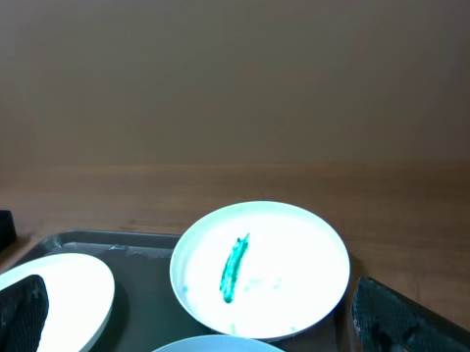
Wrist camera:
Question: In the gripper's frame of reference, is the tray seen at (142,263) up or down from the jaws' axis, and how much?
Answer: 19.7 cm down

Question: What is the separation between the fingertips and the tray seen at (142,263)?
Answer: approx. 32.3 cm

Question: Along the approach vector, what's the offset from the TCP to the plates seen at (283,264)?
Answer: approx. 20.2 cm

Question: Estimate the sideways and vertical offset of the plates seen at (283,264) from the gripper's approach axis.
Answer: 8.8 cm to the right, 16.1 cm down

